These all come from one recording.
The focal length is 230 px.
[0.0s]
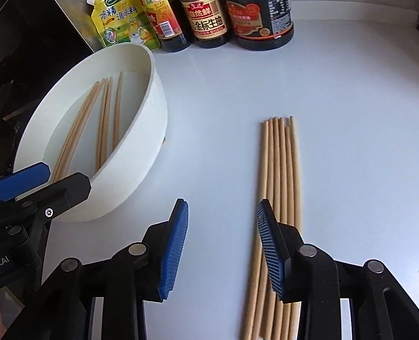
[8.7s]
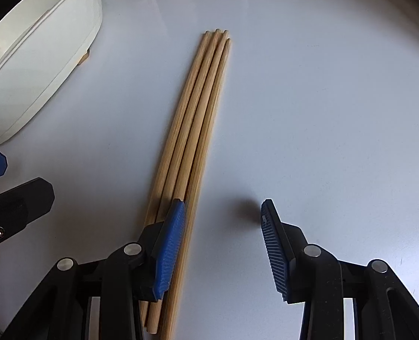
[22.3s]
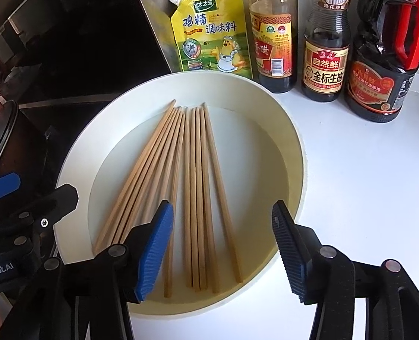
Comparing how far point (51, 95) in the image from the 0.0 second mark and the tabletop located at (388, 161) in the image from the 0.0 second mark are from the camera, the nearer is the tabletop located at (388, 161) in the image from the 0.0 second mark.
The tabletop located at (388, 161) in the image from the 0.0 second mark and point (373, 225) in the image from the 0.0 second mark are 8 cm apart.
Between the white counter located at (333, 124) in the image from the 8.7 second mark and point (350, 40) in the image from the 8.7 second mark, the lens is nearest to the white counter located at (333, 124) in the image from the 8.7 second mark.
